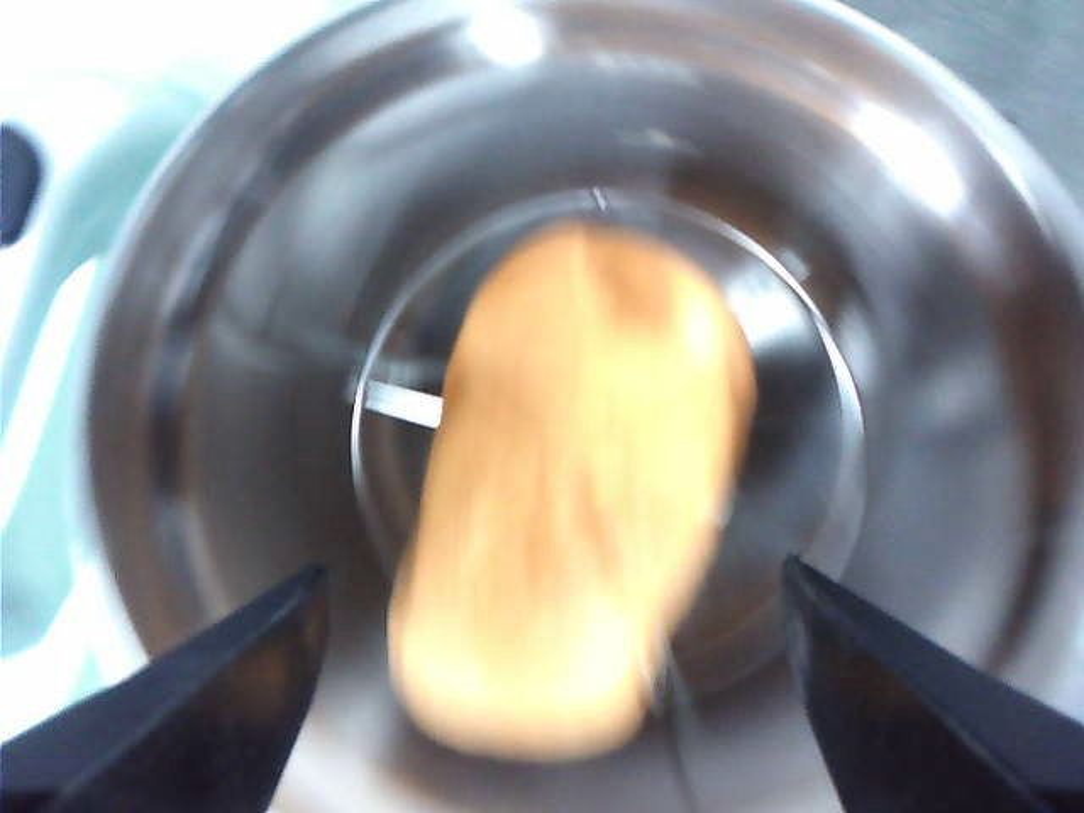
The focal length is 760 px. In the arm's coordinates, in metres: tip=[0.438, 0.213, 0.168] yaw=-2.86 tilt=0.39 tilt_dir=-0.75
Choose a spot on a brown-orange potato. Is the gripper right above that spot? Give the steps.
Brown-orange potato: pixel (568, 492)
Spot straight below the gripper: (566, 581)
Gap right in the picture ~ 0.000 m
Gap up in the picture ~ 0.014 m
Picture right, in the arm's axes = (cos(yaw), sin(yaw)) = (cos(-2.86), sin(-2.86)) = (-0.961, -0.278)
Picture up, in the arm's axes = (-sin(yaw), cos(yaw)) = (0.278, -0.961)
Move = gap right * picture right + gap up * picture up = 0.000 * (-0.961, -0.278) + 0.014 * (0.278, -0.961) = (0.004, -0.013) m
Goal = tip + move = (0.438, 0.213) + (0.004, -0.013) = (0.442, 0.200) m
Distance to move = sqrt(0.004**2 + (-0.013)**2) = 0.014 m
Lined up (within 0.02 m)? 0.014 < 0.02, so yes
